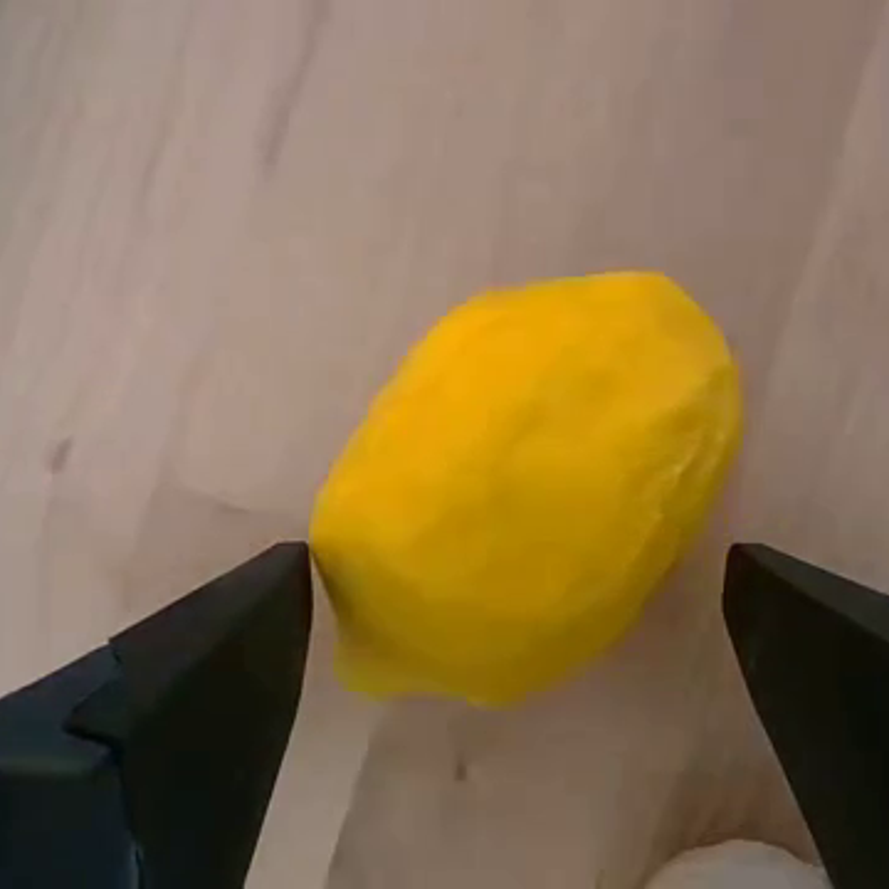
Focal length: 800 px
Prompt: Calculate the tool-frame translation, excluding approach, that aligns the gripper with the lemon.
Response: Left 0.2 centimetres / up 2.2 centimetres

